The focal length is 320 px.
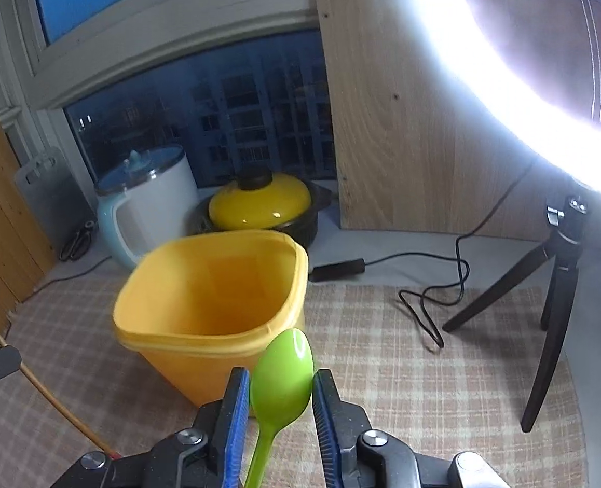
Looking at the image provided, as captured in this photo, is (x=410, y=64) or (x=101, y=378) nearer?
(x=101, y=378)

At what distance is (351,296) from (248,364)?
21.5 centimetres

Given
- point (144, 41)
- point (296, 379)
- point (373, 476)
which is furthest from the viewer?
point (144, 41)

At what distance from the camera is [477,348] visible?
0.976 ft

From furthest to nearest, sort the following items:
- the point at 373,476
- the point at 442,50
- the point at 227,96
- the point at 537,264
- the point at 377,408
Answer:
the point at 227,96, the point at 442,50, the point at 377,408, the point at 537,264, the point at 373,476

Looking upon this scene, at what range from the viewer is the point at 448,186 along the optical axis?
1.418 feet

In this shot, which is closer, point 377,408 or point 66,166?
point 377,408

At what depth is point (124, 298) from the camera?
0.221 meters

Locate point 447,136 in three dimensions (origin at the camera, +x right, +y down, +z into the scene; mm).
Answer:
(205, -156, 396)

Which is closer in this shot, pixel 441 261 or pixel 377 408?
pixel 377 408

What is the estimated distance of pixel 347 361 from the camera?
1.020ft

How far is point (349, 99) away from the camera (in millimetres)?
403

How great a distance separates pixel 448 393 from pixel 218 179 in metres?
0.563

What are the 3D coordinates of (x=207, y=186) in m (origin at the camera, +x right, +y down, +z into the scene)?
(-0.194, -0.125, 0.655)

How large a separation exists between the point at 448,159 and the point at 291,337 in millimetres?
396

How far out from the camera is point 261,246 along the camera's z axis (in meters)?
0.266

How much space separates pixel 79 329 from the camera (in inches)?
15.45

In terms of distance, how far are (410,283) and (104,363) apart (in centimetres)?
41.4

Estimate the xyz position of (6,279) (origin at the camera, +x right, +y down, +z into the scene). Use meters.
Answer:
(-0.589, 0.042, 0.437)

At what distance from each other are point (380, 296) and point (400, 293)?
0.026m

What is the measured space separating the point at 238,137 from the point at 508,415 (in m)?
0.594

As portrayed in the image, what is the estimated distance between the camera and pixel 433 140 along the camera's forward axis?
0.404 metres

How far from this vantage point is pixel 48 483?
0.636 ft
